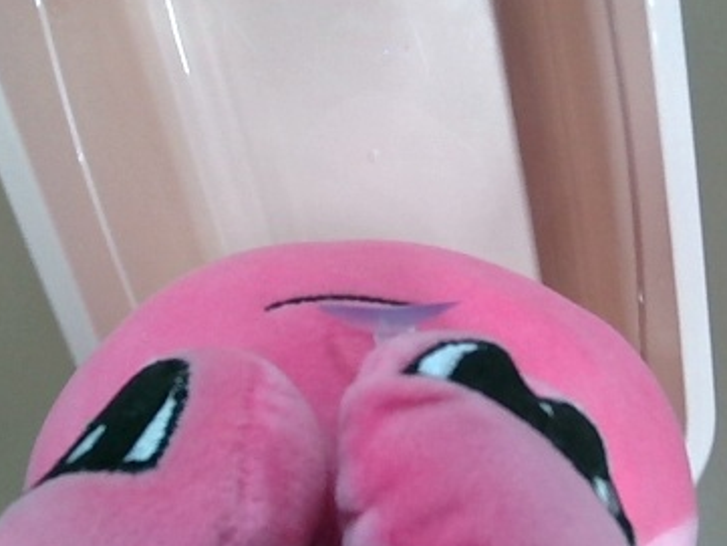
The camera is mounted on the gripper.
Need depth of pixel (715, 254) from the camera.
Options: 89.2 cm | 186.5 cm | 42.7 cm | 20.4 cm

42.7 cm

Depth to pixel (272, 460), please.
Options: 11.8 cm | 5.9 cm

11.8 cm

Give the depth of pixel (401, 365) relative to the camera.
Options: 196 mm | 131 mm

131 mm

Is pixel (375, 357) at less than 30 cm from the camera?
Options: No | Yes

Yes

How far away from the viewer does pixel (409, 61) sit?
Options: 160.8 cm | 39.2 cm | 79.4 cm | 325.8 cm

39.2 cm

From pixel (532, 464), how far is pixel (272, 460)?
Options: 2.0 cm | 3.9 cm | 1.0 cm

3.9 cm

